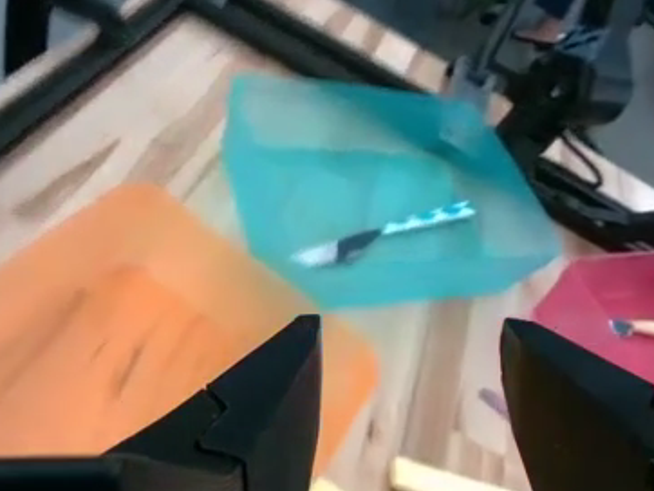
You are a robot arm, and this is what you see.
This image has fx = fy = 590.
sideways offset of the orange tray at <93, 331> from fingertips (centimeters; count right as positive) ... -16.7
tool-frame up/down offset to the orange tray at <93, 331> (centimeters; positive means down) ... 11.2
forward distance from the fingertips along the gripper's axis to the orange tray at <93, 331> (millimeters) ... 207
